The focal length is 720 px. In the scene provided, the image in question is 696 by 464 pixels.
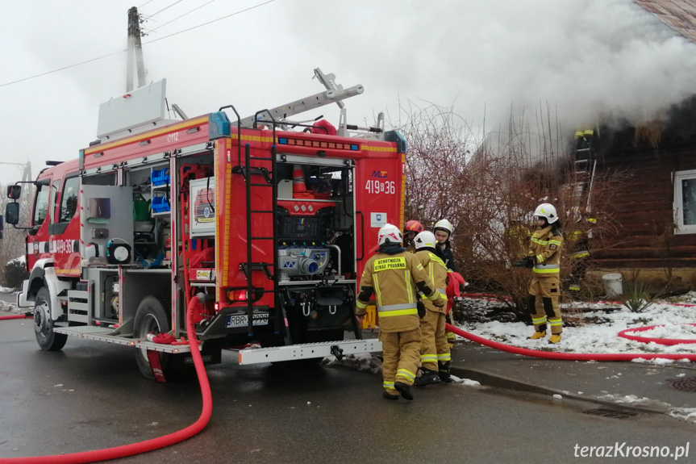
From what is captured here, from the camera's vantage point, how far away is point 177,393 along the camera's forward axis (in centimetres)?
720

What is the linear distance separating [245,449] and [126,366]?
437cm

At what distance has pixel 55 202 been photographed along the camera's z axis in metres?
9.92

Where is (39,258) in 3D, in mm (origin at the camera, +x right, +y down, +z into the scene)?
(-4414, 381, 10305)

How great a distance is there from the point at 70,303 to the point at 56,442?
426 cm

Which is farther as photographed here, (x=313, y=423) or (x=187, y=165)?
(x=187, y=165)

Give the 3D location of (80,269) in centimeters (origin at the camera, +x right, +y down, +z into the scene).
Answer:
(-338, 48, 909)

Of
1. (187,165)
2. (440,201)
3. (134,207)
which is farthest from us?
(440,201)

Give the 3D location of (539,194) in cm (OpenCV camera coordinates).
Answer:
(257, -50, 967)

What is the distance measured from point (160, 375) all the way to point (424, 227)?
4571mm

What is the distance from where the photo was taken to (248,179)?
22.0 feet

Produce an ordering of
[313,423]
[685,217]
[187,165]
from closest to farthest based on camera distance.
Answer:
[313,423] → [187,165] → [685,217]

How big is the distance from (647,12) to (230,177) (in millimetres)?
9786

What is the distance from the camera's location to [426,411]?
19.9 ft

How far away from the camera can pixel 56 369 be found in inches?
344

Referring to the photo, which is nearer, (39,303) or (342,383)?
(342,383)

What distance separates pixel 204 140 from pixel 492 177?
4.68 meters

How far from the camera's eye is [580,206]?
9750 millimetres

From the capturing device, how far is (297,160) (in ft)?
23.8

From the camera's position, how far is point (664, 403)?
580 cm

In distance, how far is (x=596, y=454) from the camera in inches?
186

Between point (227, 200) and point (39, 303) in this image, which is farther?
point (39, 303)

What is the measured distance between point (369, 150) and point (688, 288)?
24.6ft
